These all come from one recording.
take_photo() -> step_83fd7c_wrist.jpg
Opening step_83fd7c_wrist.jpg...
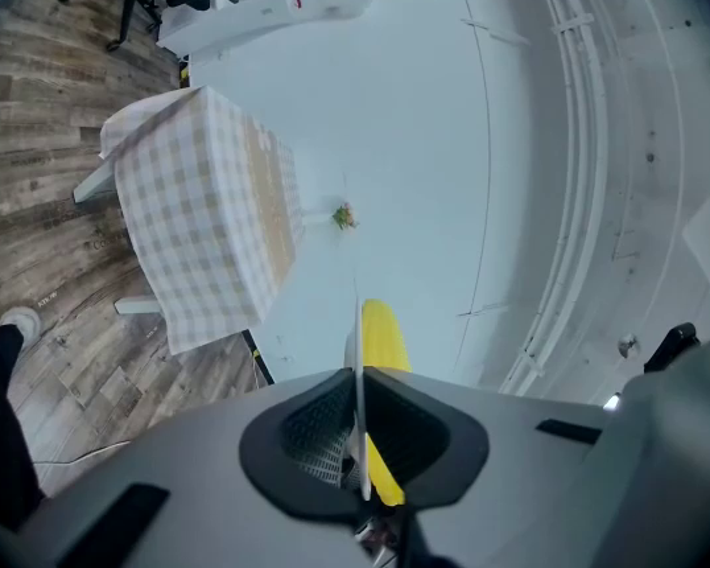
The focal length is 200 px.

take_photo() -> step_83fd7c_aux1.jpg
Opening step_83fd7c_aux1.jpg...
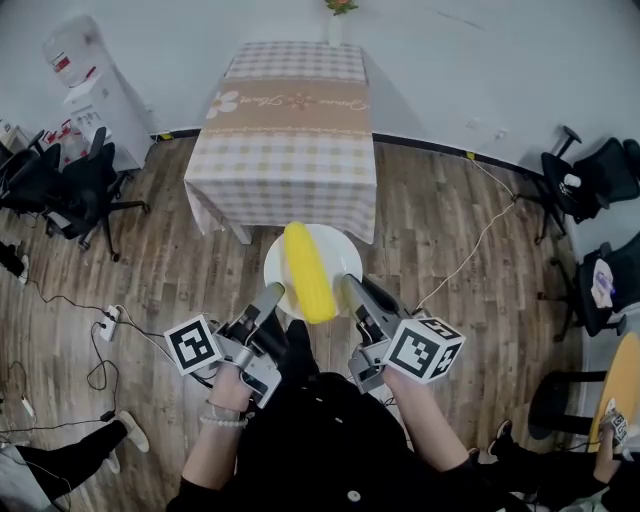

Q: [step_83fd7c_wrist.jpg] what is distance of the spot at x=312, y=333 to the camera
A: 1744 mm
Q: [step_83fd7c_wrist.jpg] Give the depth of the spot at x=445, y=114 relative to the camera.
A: 1036 mm
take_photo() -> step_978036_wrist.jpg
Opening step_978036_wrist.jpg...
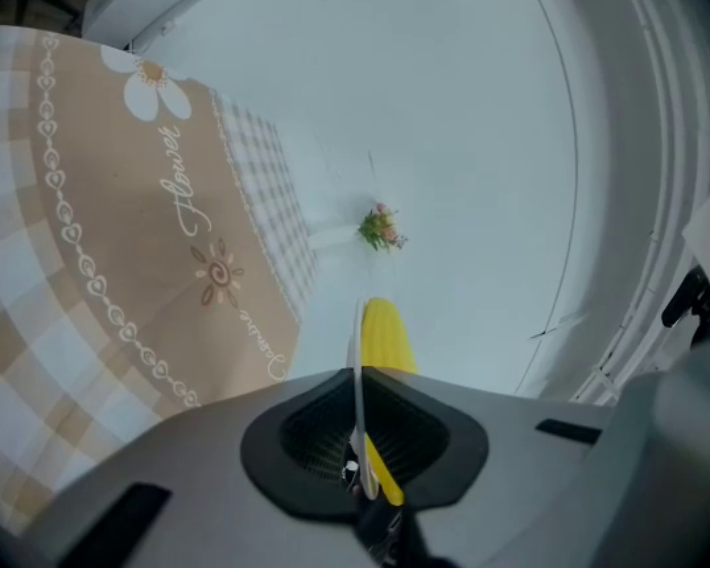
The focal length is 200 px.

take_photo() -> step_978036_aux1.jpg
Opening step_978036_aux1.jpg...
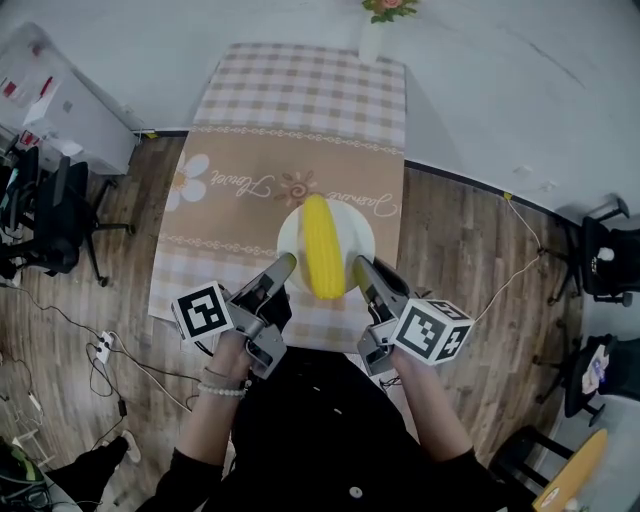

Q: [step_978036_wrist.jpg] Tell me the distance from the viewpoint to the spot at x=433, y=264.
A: 873 mm
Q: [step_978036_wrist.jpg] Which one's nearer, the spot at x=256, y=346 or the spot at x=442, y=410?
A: the spot at x=442, y=410
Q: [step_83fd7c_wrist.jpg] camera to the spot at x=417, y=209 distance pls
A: 1330 mm
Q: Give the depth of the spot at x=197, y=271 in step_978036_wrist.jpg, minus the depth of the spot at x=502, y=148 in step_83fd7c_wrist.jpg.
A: -920 mm
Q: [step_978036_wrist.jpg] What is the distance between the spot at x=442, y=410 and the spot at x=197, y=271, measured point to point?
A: 305 mm
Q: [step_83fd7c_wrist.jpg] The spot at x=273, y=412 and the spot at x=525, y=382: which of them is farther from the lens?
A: the spot at x=525, y=382
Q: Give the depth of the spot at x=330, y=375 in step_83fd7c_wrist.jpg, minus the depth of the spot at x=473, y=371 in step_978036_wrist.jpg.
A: -1200 mm
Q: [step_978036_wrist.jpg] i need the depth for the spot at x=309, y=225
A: 778 mm
